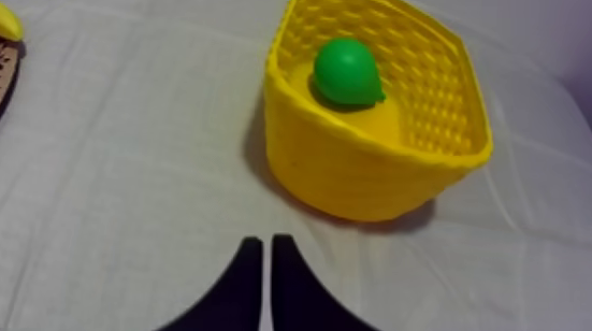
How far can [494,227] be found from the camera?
1.306ft

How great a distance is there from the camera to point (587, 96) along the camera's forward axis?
2.589ft

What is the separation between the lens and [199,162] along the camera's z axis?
32.4 cm

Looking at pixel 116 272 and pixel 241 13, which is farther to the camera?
pixel 241 13

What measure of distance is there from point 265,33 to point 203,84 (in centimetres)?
11.9

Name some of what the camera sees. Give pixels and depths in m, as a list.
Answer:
- pear [346,72]: 0.376 m

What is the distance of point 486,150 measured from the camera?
0.923 ft

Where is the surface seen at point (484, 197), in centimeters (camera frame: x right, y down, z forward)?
(20.3, 3.5, 41.9)

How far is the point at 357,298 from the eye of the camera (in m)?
0.298

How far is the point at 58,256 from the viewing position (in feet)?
0.781

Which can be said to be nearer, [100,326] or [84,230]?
[100,326]

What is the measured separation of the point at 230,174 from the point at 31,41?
243 mm

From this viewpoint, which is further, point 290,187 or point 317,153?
point 290,187

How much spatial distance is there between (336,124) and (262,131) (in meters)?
0.132

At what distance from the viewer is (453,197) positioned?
0.401 meters

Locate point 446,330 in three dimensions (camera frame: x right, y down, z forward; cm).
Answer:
(12.3, 13.5, 30.6)

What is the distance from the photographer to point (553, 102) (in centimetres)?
65.5

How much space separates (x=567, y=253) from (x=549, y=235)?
0.036 meters
